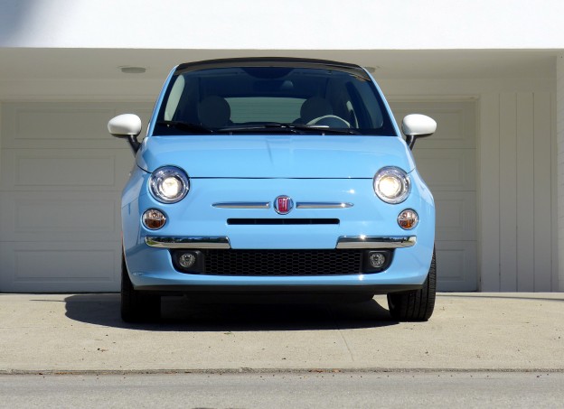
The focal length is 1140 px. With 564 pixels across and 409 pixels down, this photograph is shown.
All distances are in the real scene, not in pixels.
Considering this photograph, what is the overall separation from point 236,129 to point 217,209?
0.78 metres

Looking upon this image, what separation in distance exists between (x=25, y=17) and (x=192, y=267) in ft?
16.3

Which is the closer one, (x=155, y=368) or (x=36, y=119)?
(x=155, y=368)

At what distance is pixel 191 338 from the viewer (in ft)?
19.0

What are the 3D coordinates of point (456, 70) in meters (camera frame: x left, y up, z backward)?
(-1.77, 1.35, -11.55)

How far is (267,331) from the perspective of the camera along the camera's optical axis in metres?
6.00

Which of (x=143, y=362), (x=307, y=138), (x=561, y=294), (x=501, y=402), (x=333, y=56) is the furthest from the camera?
(x=333, y=56)

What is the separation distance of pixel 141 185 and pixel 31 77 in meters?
6.33

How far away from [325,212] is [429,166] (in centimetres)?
645

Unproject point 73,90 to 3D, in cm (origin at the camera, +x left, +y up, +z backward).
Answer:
(219, 120, -1202)

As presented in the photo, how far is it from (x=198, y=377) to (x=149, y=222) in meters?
1.27

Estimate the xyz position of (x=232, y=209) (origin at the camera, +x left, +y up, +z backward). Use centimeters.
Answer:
(25, -2, -584)

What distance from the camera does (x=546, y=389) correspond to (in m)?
4.56

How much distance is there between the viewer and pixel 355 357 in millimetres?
5227

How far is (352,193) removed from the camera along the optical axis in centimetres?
589

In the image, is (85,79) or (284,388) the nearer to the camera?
(284,388)

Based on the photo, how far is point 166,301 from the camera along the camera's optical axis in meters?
7.68

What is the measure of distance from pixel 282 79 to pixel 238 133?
90cm

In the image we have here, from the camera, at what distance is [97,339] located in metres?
5.76

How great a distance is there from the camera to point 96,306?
7.21 meters

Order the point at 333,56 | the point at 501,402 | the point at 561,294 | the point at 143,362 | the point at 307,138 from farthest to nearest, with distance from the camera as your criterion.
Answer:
the point at 333,56 > the point at 561,294 > the point at 307,138 > the point at 143,362 > the point at 501,402

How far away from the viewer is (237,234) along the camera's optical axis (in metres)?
5.82
